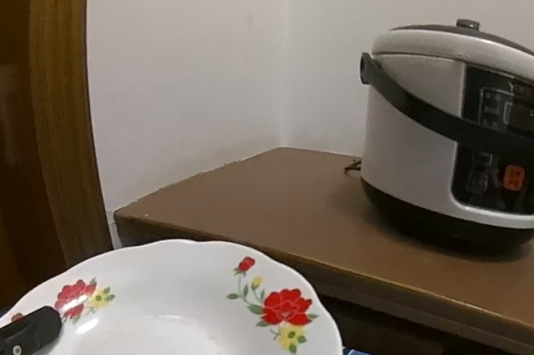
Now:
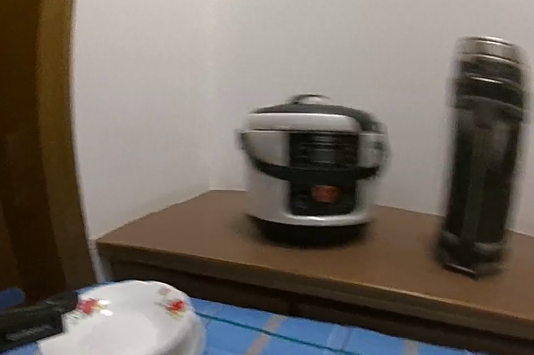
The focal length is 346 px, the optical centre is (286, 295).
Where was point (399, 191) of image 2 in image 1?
hidden
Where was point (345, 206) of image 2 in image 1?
[533, 201]
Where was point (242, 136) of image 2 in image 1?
[370, 63]
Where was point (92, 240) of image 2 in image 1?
[109, 213]
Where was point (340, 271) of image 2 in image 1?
[533, 311]
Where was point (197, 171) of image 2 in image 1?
[264, 119]
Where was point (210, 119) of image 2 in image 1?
[283, 55]
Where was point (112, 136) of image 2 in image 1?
[147, 57]
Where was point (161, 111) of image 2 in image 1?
[221, 32]
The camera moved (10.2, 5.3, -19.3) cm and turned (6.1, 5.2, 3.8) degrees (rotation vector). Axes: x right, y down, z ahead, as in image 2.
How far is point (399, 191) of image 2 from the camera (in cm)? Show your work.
In image 1: hidden, so can't triangulate
Depth ≈ 69.6 cm
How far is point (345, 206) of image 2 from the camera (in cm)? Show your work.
In image 1: (533, 201)
Lens distortion: too large to triangulate
Depth ≈ 45.8 cm
